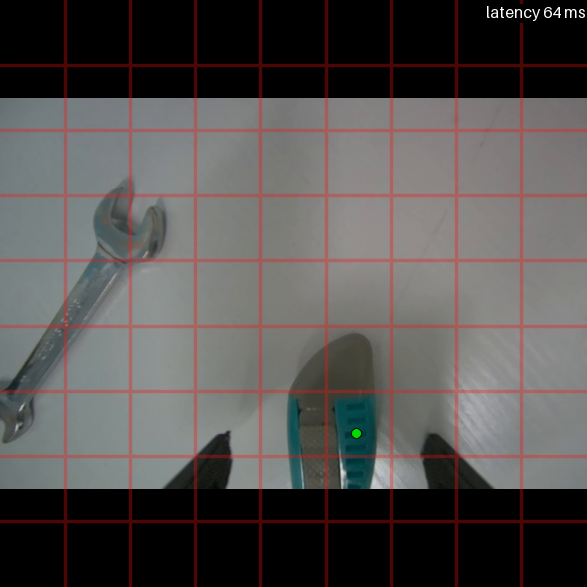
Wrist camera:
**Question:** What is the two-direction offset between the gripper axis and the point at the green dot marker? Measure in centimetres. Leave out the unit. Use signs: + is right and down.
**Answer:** [1.1, -1.0]

